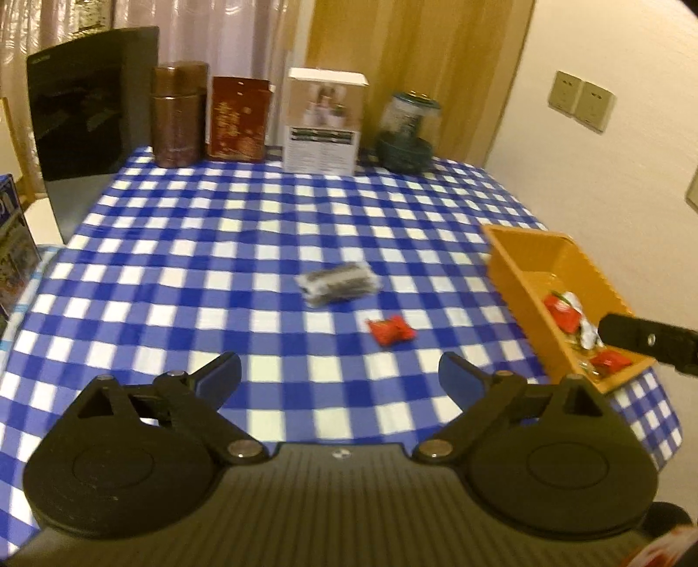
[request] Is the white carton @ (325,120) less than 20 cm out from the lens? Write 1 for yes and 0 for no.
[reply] 0
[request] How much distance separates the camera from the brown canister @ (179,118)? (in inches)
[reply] 19.1 in.
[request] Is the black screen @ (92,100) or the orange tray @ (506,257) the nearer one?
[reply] The orange tray.
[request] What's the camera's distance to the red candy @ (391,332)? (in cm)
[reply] 32.0 cm.
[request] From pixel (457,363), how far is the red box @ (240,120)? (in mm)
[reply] 564 mm.
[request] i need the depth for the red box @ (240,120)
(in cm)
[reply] 52.8 cm.
